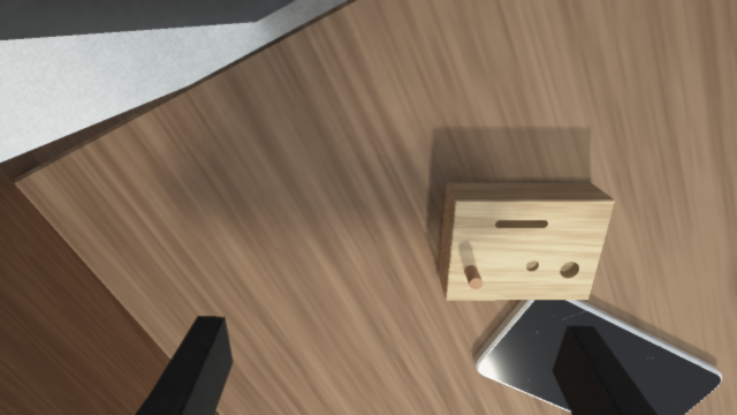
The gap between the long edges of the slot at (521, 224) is 0.2 in.
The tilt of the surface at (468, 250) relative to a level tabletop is 0 deg.
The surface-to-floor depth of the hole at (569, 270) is 0.3 in.
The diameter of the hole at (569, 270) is 0.4 in.
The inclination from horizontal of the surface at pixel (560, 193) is 90 deg.
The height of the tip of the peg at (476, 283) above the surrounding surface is 0.5 in.
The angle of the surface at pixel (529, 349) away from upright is 90 deg.
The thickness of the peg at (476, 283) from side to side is 0.3 in.
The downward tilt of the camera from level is 65 deg.
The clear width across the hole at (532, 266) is 0.3 in.
